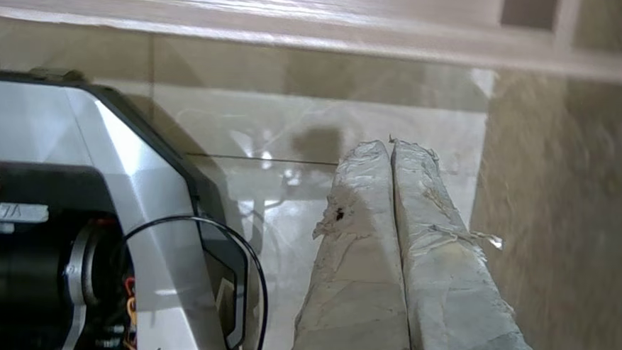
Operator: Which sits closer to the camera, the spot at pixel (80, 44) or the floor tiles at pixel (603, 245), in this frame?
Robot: The floor tiles at pixel (603, 245).
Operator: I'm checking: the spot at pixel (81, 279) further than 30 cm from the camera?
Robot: Yes.
